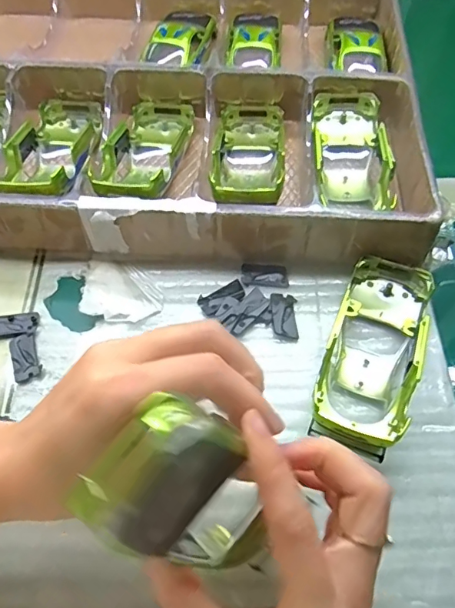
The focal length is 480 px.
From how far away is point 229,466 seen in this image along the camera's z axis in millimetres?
170

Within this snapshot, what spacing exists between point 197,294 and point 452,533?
21.0 centimetres

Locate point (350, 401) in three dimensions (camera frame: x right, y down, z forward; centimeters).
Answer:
(7.5, 5.9, 29.3)

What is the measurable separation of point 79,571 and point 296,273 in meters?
0.226

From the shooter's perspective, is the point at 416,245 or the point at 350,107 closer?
the point at 416,245

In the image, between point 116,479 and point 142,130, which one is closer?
point 116,479

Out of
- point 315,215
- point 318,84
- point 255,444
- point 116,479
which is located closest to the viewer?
point 116,479

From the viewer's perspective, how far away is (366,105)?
0.395 meters

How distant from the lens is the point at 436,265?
13.64 inches

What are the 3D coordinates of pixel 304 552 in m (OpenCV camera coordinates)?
(0.027, 0.086, 0.166)

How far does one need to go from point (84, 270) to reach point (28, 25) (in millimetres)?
334

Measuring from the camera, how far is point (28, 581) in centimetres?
24.8

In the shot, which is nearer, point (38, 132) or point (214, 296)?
point (214, 296)

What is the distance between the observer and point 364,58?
1.447 ft

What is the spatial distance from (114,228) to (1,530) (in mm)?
192

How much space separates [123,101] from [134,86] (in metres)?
0.016

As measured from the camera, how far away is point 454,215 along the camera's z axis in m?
0.375

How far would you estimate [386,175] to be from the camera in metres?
0.353

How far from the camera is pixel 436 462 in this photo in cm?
28.0

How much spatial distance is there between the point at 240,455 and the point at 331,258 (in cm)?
20.4

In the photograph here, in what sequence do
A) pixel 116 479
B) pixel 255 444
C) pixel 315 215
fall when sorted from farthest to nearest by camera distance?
pixel 315 215 → pixel 255 444 → pixel 116 479

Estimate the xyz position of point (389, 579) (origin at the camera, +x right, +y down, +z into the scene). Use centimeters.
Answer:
(8.5, 14.5, 25.3)

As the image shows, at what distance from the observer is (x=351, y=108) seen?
400 mm
